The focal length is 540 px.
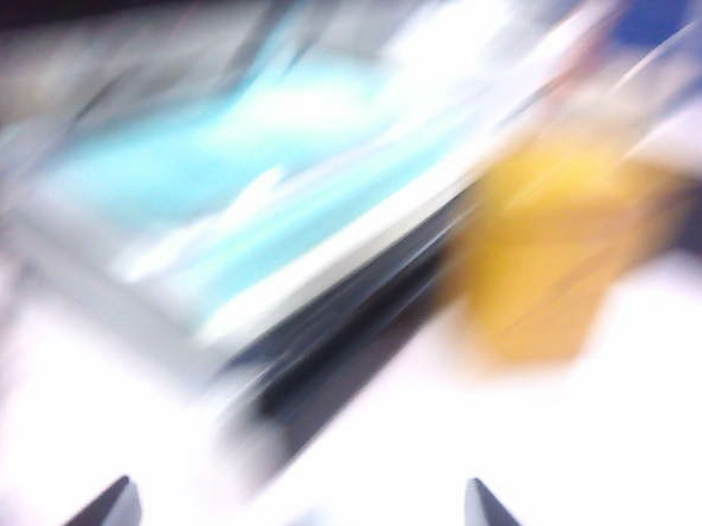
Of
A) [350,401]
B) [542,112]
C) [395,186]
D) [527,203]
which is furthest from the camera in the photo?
[542,112]

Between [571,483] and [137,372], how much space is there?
0.721ft

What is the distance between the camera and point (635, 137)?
57.9 cm

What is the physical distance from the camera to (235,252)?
25.0cm

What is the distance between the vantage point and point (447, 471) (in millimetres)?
268

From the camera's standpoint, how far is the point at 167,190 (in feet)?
0.940

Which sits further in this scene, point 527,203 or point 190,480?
point 190,480

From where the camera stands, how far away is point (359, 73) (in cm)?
62.1

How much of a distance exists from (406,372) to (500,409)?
0.057 meters

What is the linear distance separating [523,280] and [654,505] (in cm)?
12.9

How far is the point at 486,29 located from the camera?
560 mm

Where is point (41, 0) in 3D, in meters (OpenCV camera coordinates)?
(-0.121, -0.103, 0.213)

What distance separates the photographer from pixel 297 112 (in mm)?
389

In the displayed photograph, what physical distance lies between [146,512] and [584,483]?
208 mm

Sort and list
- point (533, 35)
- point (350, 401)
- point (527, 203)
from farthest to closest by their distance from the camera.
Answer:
point (533, 35), point (350, 401), point (527, 203)

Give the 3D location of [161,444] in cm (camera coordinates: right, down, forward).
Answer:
(-9.4, 9.1, 27.0)

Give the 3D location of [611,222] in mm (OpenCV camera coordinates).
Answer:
(111, -17, 231)

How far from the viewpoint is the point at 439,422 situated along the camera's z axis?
0.293 metres

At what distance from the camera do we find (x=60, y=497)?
0.800ft

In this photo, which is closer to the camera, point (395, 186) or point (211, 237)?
point (211, 237)

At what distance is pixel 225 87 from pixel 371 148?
0.128 m

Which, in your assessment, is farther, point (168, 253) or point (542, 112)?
point (542, 112)

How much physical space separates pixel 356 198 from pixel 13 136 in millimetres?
200
